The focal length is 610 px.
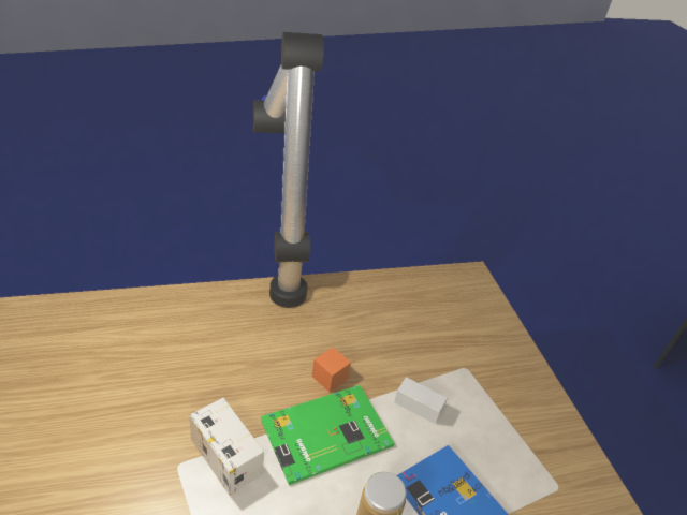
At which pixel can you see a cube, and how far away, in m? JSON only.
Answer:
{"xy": [331, 369], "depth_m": 1.146}

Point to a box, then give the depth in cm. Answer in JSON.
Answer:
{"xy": [227, 445], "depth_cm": 97.4}

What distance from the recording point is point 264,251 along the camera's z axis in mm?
2493

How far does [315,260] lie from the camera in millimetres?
2488

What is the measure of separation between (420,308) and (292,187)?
42.3cm

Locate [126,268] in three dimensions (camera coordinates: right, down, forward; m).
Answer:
(-0.831, 0.043, 2.319)

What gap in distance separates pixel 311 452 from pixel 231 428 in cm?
15.0

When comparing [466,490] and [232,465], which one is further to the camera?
[466,490]

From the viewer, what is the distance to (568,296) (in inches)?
98.34

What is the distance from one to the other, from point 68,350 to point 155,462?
315 millimetres

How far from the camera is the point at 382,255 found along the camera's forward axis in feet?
8.40

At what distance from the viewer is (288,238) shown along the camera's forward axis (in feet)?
4.05

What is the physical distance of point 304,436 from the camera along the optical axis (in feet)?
3.52

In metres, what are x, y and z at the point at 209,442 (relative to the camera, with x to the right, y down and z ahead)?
(-0.215, 0.298, 0.975)

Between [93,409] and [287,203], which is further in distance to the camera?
[287,203]

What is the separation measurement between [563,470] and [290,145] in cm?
77.8

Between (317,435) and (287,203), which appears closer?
(317,435)

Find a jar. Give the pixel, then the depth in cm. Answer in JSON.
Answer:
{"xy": [382, 496], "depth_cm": 87.5}

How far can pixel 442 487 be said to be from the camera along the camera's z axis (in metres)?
1.02

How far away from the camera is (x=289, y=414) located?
1.10 metres
